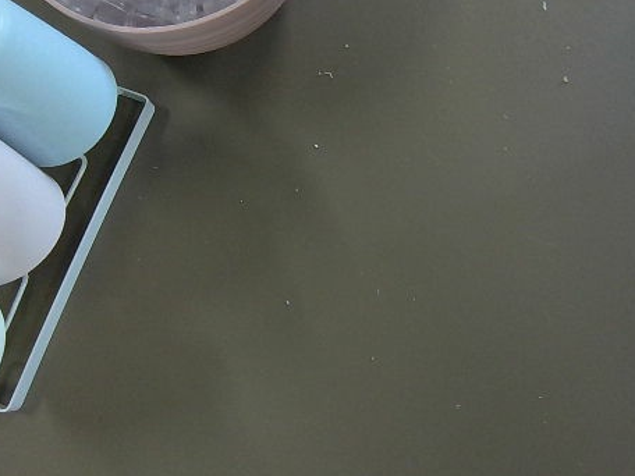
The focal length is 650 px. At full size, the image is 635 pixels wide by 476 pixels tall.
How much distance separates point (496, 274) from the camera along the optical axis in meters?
0.421

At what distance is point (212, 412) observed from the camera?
1.374ft

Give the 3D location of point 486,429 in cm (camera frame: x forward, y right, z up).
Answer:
(40.2, 10.4, -11.8)

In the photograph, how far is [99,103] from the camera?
0.361m

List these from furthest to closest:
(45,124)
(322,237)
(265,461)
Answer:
(322,237) → (265,461) → (45,124)

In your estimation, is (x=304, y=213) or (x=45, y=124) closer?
(x=45, y=124)

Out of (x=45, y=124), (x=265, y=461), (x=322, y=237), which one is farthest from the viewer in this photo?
(x=322, y=237)

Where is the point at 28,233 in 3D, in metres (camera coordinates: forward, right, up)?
(0.344, -0.151, 0.003)

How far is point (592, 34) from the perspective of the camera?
1.477ft

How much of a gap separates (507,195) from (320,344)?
0.522ft

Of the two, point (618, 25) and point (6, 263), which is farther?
point (618, 25)

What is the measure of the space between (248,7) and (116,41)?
8.8 cm

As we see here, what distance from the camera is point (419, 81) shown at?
0.454 metres

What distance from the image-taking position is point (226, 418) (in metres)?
0.417

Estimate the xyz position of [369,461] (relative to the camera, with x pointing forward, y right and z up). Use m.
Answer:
(0.404, 0.032, -0.137)

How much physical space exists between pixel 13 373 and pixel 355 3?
1.142 feet

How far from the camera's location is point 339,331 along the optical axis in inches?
16.63

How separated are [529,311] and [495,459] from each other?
9.4 centimetres

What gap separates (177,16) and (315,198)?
15.1 cm

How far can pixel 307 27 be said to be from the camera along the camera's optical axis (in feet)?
1.543

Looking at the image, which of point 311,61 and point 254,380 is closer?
point 254,380

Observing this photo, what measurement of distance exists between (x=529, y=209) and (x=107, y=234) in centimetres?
28.7

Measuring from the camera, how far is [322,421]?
412mm
